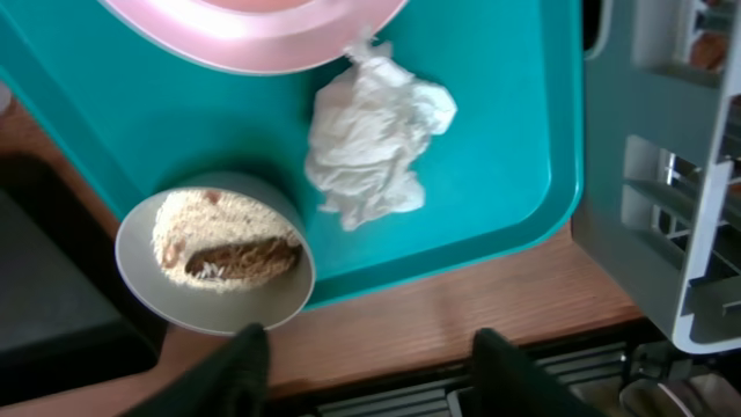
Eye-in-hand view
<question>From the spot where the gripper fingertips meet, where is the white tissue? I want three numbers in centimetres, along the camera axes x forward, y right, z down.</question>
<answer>(8.6, 0.6, -8.2)</answer>
